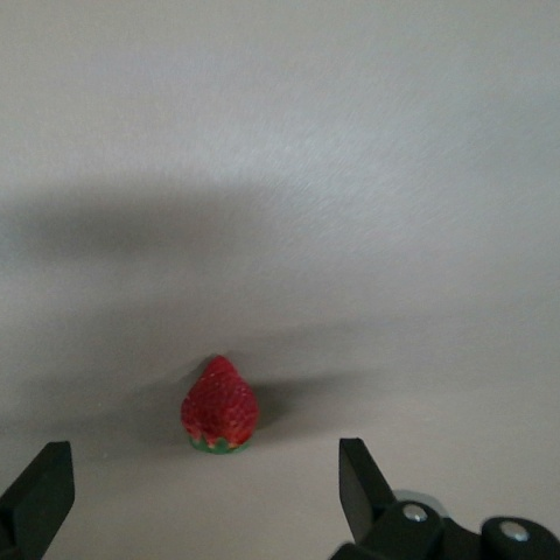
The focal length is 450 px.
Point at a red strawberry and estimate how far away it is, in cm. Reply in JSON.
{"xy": [218, 407], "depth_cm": 18.0}
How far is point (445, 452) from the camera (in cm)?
21.2
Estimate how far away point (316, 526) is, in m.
0.215
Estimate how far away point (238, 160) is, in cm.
18.8
